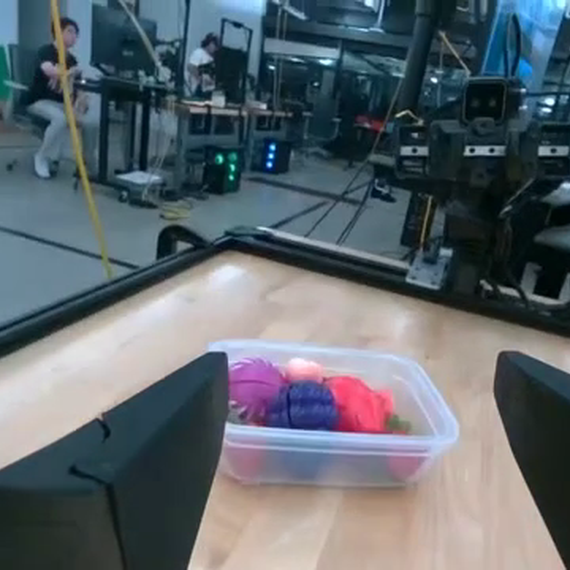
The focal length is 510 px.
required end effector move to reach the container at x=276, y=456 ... 1.5 in left; 6.1 in down; 6.8 in forward
